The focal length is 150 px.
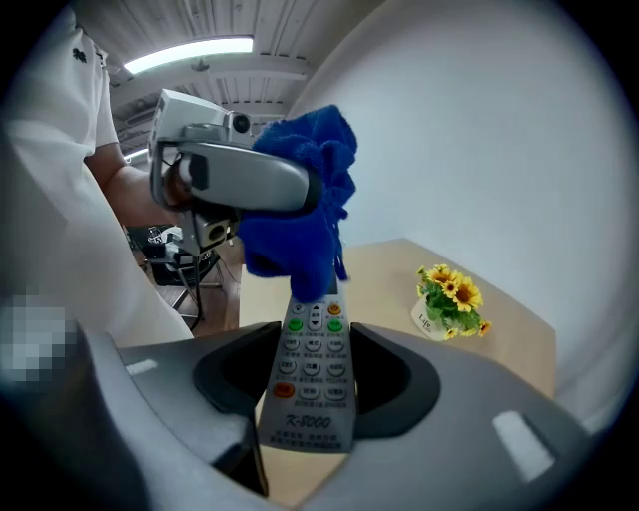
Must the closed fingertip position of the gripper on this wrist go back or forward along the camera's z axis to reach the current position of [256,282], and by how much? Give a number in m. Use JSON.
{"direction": "forward", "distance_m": 0.382}

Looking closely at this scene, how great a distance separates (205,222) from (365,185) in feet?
3.967

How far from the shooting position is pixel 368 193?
1.104 meters

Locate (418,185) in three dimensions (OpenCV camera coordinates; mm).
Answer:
(552, -376, 722)

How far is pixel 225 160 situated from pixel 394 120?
3.799ft

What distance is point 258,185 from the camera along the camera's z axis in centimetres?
8.0

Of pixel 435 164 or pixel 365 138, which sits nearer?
pixel 435 164

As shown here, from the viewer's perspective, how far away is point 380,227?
1.054 m

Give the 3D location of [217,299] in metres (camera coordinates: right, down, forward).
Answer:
(-0.991, 0.462, 1.233)

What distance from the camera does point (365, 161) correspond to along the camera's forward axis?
1.059 metres

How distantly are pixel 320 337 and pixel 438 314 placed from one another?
347 mm

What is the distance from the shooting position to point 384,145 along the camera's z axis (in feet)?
2.824

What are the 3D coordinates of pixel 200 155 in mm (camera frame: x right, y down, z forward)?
(-87, -70, 80)

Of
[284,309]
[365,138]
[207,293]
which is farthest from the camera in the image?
[207,293]

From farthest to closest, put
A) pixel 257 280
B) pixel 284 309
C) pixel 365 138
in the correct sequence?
pixel 365 138
pixel 257 280
pixel 284 309

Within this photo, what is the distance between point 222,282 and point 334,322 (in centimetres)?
167.1

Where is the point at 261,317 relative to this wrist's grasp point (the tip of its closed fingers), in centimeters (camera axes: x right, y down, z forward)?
(-15.1, 12.3, 25.7)

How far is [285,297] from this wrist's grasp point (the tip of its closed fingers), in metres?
0.355

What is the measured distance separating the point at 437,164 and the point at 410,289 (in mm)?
657

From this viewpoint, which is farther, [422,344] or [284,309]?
[284,309]

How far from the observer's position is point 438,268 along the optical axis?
1.076 feet

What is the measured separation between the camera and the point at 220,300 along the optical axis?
48.32 inches

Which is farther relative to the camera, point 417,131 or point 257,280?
point 417,131

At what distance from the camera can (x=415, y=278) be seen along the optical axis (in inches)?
20.93

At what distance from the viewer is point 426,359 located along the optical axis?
4.2 cm

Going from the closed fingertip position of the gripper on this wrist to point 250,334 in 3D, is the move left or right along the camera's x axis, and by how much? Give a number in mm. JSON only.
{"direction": "left", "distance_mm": 28}

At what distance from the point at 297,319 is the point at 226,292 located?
1.592 metres
